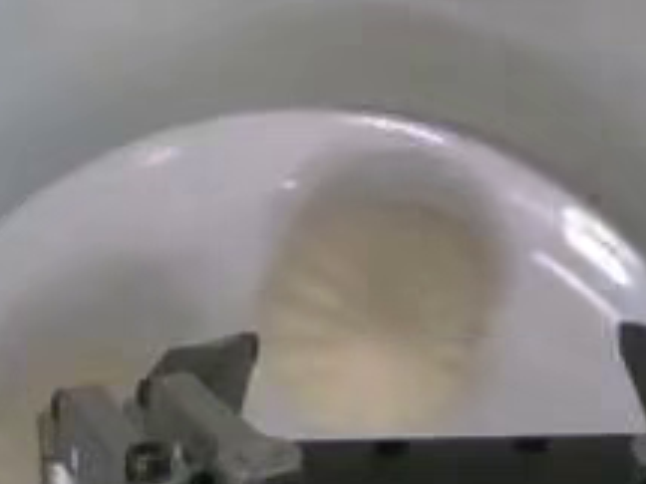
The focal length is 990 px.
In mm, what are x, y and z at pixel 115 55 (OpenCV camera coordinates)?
(-77, -70, 373)

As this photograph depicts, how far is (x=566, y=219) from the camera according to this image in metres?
0.360

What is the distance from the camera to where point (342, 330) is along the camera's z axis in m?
0.367

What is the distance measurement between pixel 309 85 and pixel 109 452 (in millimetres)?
236

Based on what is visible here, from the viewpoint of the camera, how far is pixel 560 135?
375 mm

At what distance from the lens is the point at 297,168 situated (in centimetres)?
35.9

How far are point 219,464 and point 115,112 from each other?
0.242 metres

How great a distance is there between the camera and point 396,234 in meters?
0.363

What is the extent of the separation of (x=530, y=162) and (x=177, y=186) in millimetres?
130

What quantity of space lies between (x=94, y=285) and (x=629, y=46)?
220 mm

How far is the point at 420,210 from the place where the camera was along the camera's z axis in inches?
14.25

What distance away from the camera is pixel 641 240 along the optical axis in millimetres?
373

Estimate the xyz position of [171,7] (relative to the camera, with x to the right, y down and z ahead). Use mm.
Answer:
(-56, -89, 374)

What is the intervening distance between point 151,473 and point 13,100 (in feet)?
0.827

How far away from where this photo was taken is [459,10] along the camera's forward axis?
375 millimetres

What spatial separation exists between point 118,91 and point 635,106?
7.78 inches

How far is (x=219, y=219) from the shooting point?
0.362 m

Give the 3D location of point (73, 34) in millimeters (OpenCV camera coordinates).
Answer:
(-92, -78, 373)
